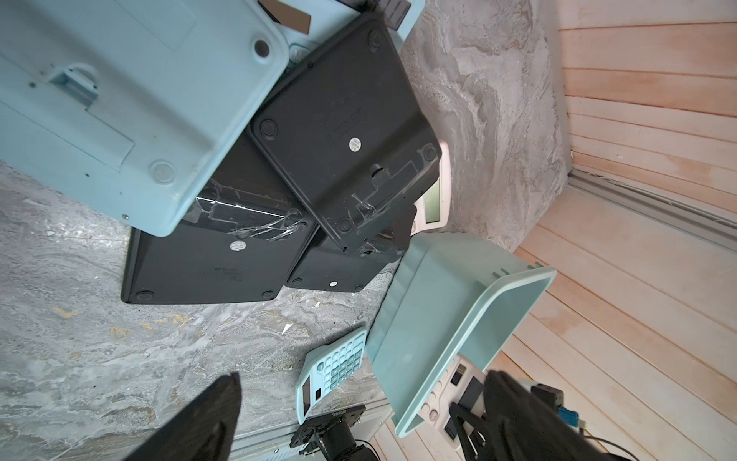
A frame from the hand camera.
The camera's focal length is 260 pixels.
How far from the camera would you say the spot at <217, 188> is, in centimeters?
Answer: About 17.4 cm.
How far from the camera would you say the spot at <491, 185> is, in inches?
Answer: About 17.5 in.
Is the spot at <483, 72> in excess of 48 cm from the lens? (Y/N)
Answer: N.
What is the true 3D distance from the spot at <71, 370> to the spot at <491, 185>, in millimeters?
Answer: About 559 mm.
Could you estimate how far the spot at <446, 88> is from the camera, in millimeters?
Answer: About 286 mm.
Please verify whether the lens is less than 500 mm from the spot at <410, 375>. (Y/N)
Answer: Y.
